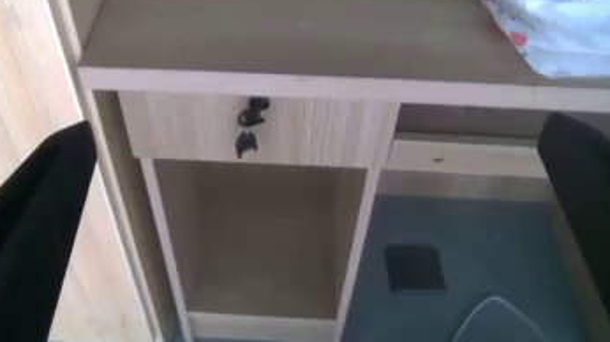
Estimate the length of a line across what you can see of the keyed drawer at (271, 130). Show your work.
Real size ≈ 27.2 cm
Endpoints: (128, 124), (390, 135)
Apparent size = √((390 − 128)² + (135 − 124)²) = 262 px
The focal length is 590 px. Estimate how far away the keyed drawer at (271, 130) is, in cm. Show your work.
Distance = focal length × real size ÷ apparent size = 590 × 27.2 ÷ 262 = 61.3 cm
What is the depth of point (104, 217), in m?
0.71
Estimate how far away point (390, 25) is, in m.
0.59
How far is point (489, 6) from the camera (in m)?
0.55
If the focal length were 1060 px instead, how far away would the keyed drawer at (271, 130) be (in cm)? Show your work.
Distance = focal length × real size ÷ apparent size = 1060 × 27.2 ÷ 262 = 110.0 cm
